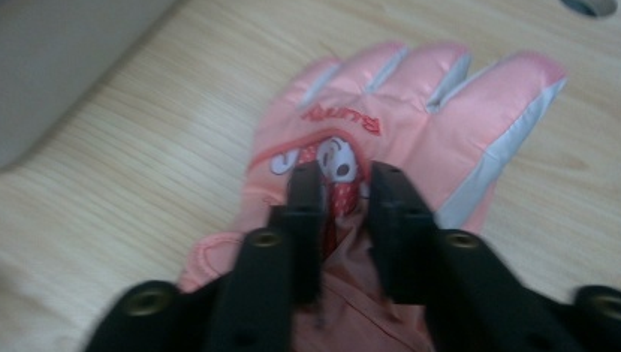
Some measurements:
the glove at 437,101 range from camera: 12.8 centimeters.
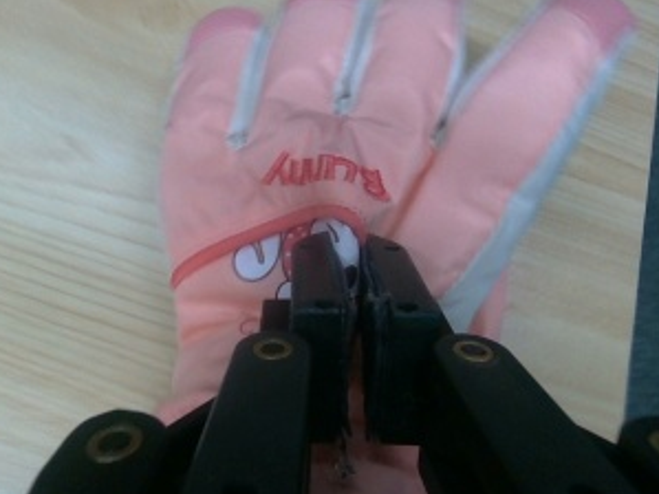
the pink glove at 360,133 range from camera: 13.9 centimeters.
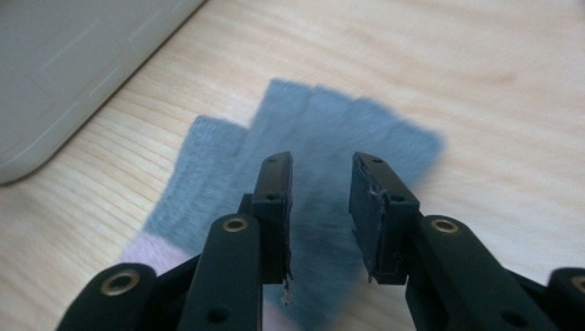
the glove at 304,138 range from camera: 14.9 centimeters.
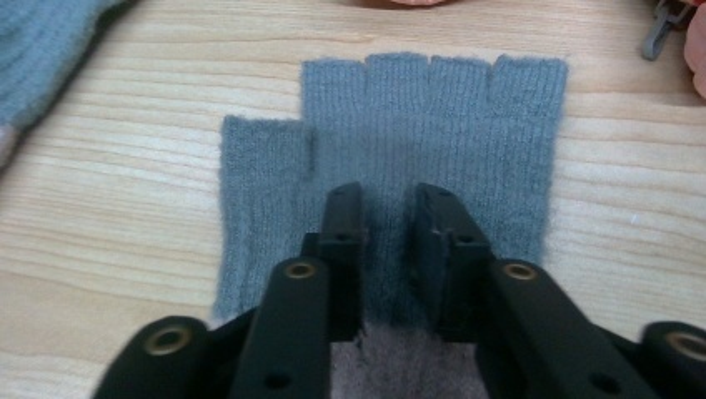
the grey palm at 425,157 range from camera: 10.8 centimeters.
